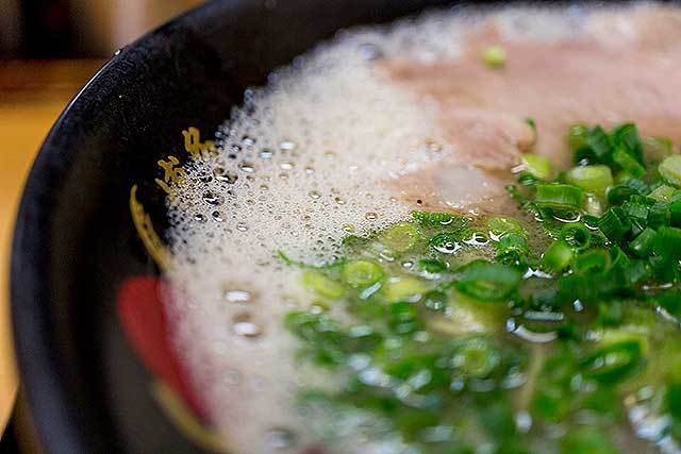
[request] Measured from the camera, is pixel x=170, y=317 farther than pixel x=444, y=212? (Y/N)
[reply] N
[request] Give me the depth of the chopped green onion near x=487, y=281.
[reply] Estimated at 21.1 centimeters.
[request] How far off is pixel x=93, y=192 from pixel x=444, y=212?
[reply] About 6.9 centimeters, straight-line.
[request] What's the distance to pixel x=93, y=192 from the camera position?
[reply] 20.7 centimeters from the camera.
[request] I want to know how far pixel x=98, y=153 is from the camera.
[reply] Close to 21.3 centimeters.
